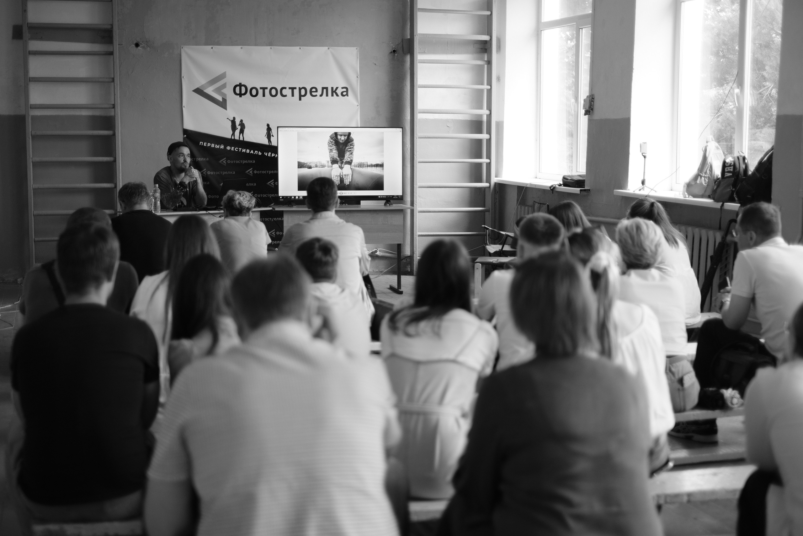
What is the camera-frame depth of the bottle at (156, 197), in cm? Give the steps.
Edges: (156, 184), (156, 213)
Actual span across the line of sight ≈ 24.0 cm
Span in the image = 213 − 184 = 29 px
Focal length ≈ 1180 px
Depth = focal length × actual span / span in the image = 1180 × 24.0 / 29 = 976.6 cm
